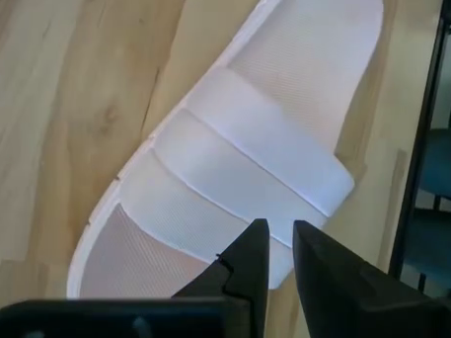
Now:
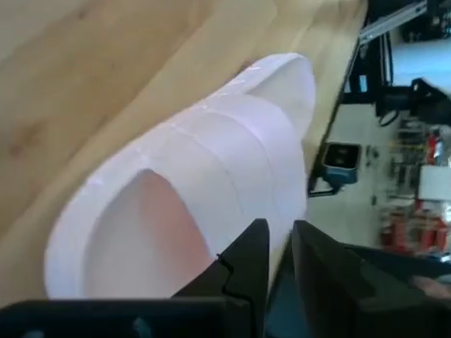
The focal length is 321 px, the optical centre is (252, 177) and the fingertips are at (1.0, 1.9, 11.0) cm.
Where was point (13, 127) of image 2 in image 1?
[96, 111]
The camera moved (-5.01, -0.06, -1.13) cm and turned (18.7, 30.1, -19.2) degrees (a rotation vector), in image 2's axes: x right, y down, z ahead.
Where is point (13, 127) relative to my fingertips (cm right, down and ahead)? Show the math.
In image 1: (96, 111)
Lens distortion: small
Corrected for the turn = (96, 111) rotated by (-18.7, -30.1, 19.2) degrees = (-162, 103)
Shift in x = -162 - 13 = -175 px
Pixels from centre = -162 - 252 = -414 px
Depth = (focal length * move right - pixels from centre * move ahead) / shift = (321 * (-5.01) - (-414) * (-1.13)) / (-175) = (-1608.21 - 467.82) / (-175) = -2076.03 / (-175) = 11.9 cm
Right of the camera = (x - centre x) * depth / focal length = (13 - 252) * 11.9 / 321 = -8.9 cm
Down from the camera = (y - centre y) * depth / focal length = (127 - 177) * 11.9 / 321 = -1.9 cm
Offset = (right, down, depth) - fingertips = (-8.9, -1.9, 11.9) - (1.0, 1.9, 11.0) = (-9.9, -3.8, 0.9) cm
Between the fingers? no
